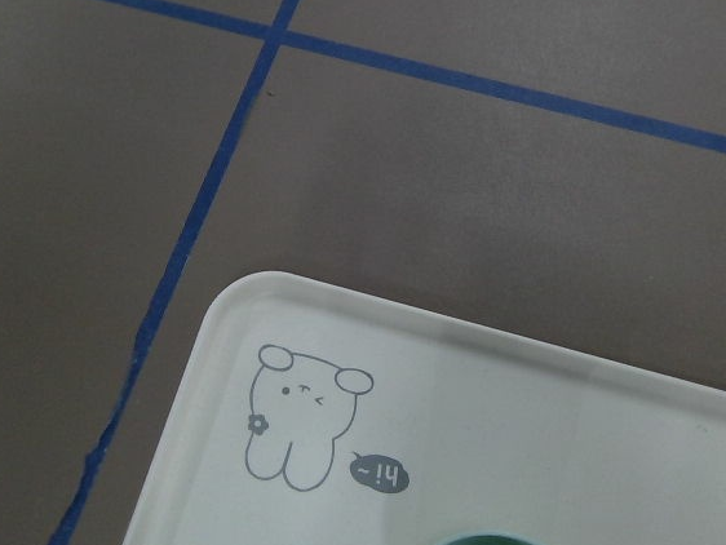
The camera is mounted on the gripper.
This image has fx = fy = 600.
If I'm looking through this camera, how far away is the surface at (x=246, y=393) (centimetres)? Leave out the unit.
30.0
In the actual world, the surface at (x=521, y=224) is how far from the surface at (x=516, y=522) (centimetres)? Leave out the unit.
14.7
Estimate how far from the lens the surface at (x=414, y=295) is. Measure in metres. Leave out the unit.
0.309
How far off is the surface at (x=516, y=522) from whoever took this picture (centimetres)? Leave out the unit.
27.8
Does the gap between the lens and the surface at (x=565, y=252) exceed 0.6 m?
no
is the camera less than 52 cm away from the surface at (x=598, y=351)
yes
